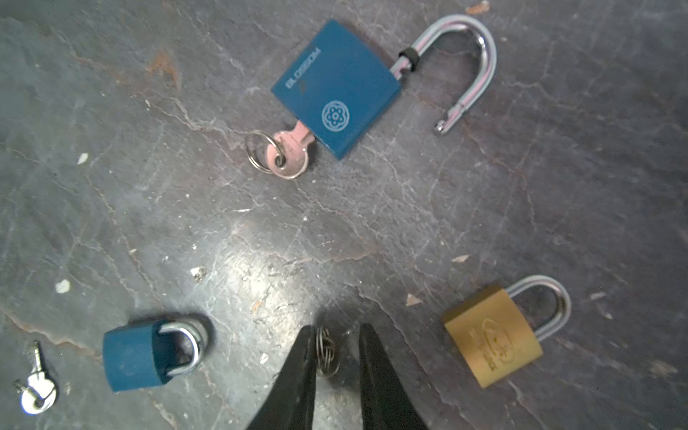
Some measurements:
Operator: Rotate the picture 90 degrees anticlockwise: which edge, top or bottom, is the gold padlock at [495, 338] now closer to?
Robot: Top
Operator: If a scanner moves across this frame right to left, which of the gold padlock at [495, 338] or the small blue padlock at [139, 347] gets scanned earlier?
Robot: The gold padlock
Operator: Suppose the robot wants the small blue padlock at [139, 347] dead centre in its view. Should it rotate the camera left or right?
Robot: Left
